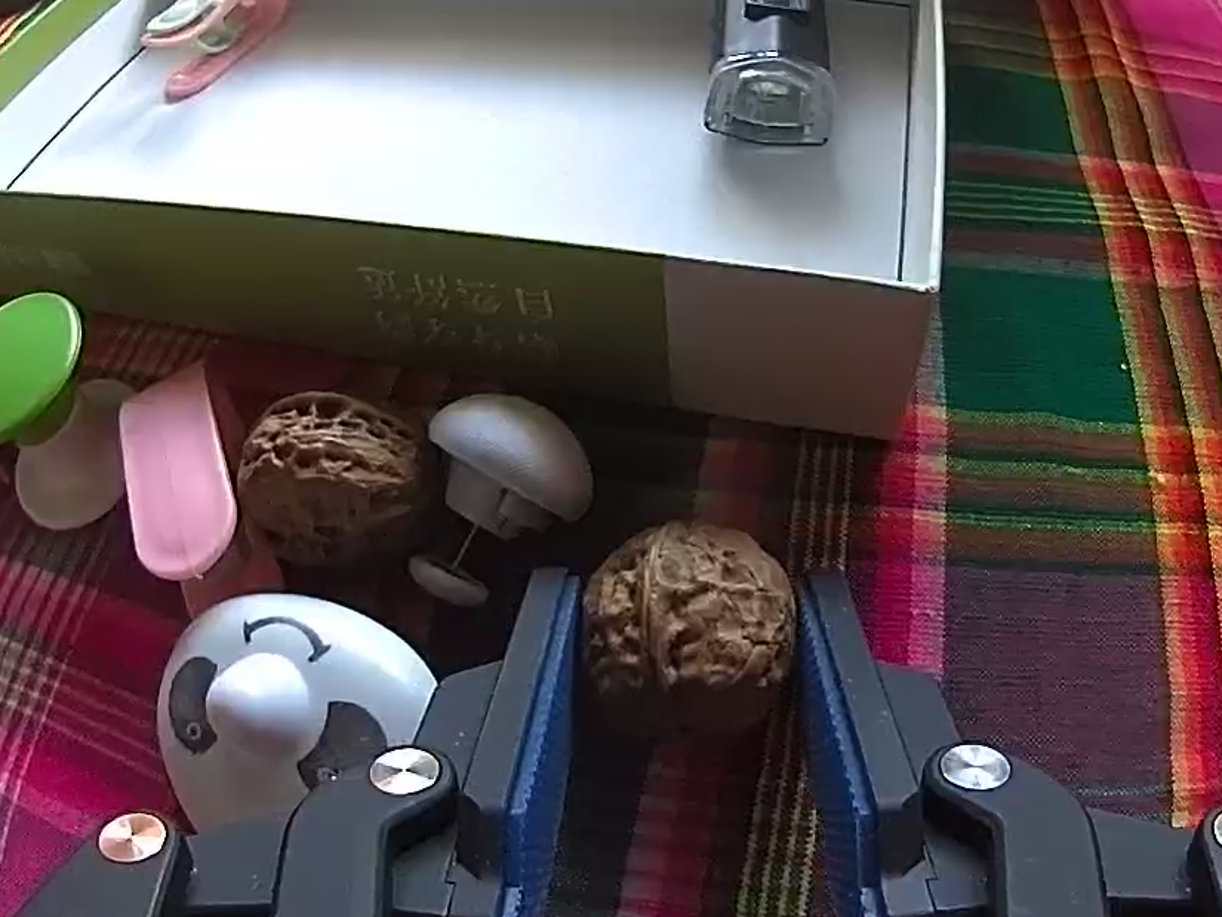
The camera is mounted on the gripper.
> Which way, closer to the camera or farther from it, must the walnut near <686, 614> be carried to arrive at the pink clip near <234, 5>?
farther
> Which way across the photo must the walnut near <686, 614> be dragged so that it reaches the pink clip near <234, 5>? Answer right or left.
left
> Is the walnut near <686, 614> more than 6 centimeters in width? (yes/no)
no
